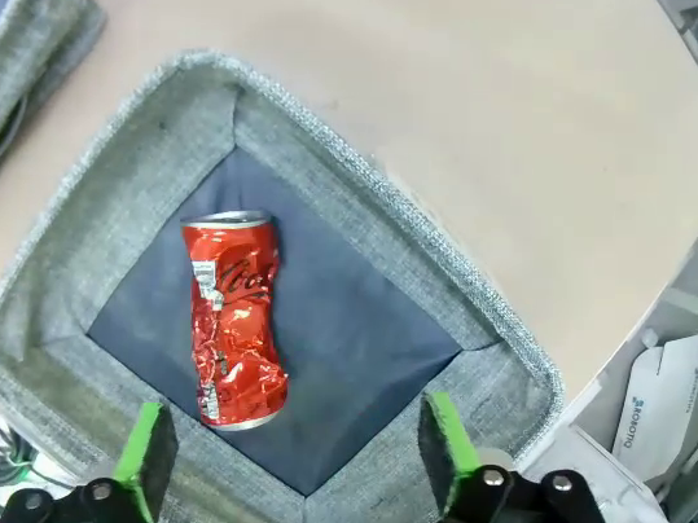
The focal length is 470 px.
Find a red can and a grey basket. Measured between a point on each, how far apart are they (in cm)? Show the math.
Red can: pixel (233, 246), depth ≈ 24.2 cm
Grey basket: pixel (207, 106), depth ≈ 25.2 cm
Difference in the image plane ≈ 8.4 cm
Depth difference = 25.2 - 24.2 = 1.0 cm
Distance = √(difference in the image plane² + depth difference²) = √(8.4² + 1.0²) = 8.5 cm
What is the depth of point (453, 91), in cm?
27.4
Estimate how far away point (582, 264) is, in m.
0.304
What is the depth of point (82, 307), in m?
0.287
